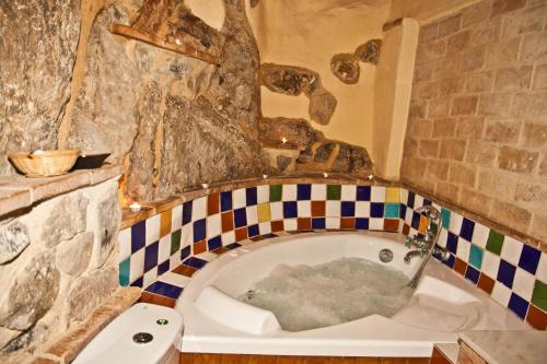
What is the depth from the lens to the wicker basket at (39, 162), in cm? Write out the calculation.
Edge pixels: (8, 159), (80, 153)
Physical size across the line of sight ≈ 17.2 cm
Size in pixels = sqrt((80 - 8)^2 + (159 - 153)^2) = 72 px
Focal length ≈ 330 px
Distance from the camera = focal length * physical size / size in pixels = 330 * 17.2 / 72 = 78.8 cm
